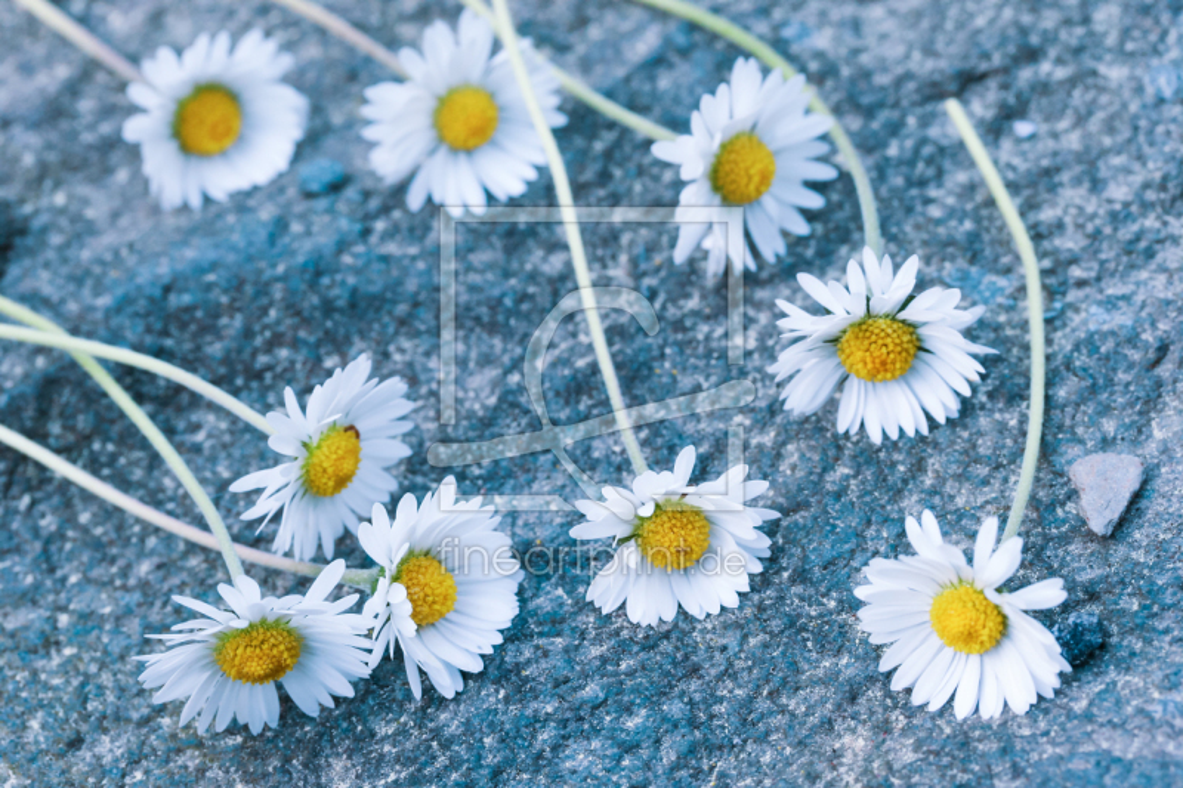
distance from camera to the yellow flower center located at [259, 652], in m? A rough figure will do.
0.16 m
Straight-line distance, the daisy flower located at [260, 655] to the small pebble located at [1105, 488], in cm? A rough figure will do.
8 cm
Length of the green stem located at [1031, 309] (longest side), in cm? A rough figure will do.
4 cm
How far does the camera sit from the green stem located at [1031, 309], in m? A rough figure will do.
0.18 m
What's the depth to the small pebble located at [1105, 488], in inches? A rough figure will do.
7 in
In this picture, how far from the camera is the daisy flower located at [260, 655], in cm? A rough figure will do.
16 cm
